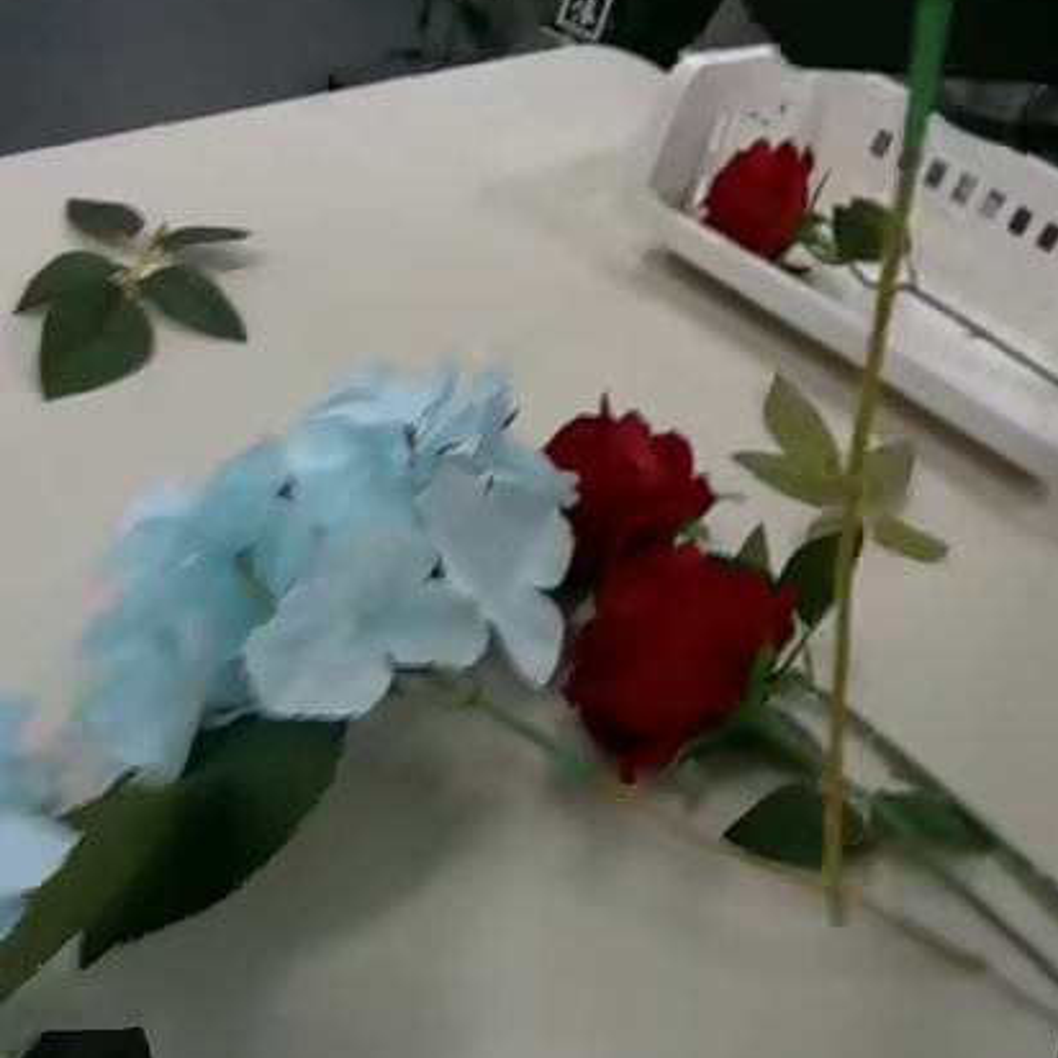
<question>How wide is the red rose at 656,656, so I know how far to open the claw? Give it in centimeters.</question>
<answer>About 8.1 centimeters</answer>
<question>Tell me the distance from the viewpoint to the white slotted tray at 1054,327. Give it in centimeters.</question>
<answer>About 77.1 centimeters</answer>
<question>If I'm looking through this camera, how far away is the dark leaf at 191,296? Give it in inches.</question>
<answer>About 18.7 inches</answer>
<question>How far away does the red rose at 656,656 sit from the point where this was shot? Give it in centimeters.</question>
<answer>About 33.5 centimeters</answer>
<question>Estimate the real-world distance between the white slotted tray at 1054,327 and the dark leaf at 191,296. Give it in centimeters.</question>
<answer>About 61.8 centimeters</answer>
